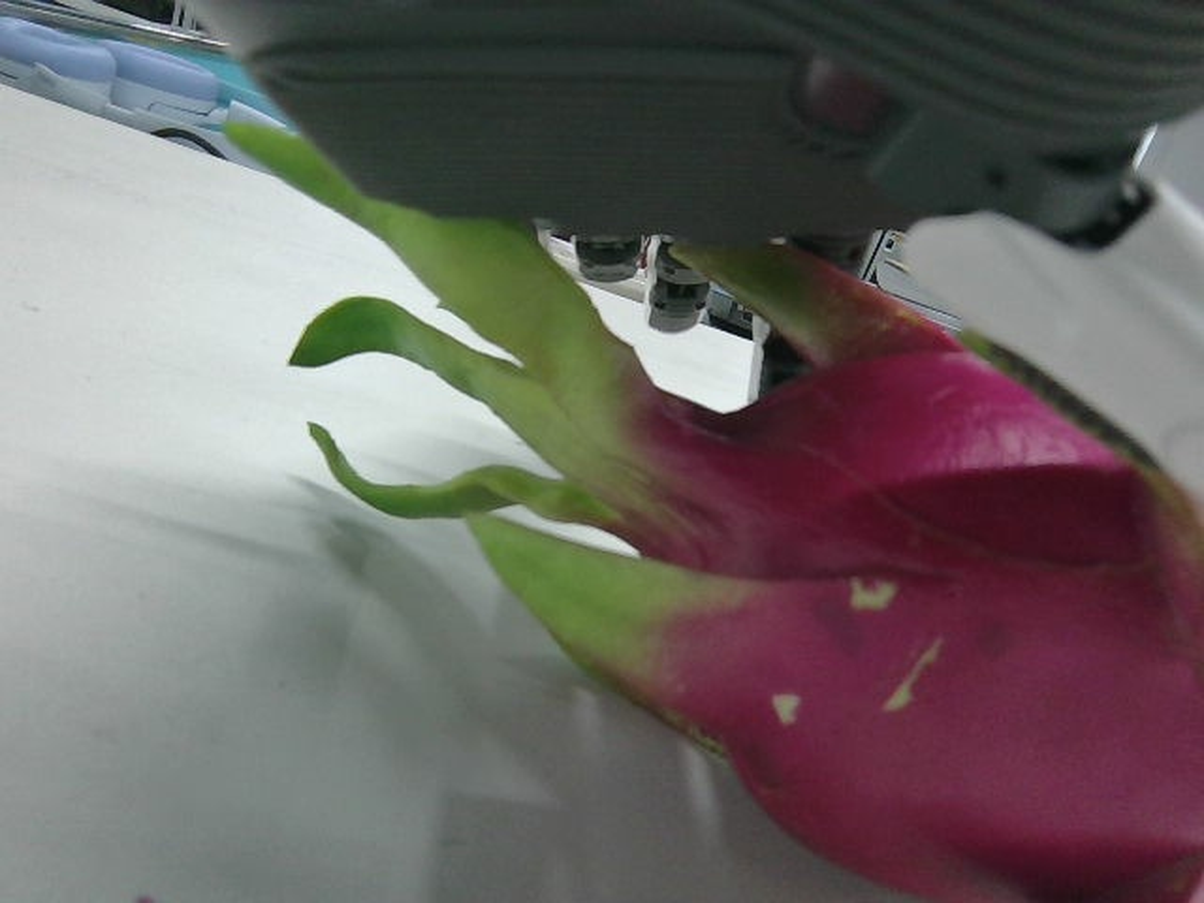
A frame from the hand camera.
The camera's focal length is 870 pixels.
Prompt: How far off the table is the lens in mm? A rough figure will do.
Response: 117

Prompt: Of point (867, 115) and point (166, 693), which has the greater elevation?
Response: point (867, 115)

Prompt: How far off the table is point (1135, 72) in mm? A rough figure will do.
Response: 131

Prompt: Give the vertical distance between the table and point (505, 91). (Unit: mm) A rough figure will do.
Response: 114

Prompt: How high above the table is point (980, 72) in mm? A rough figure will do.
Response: 128

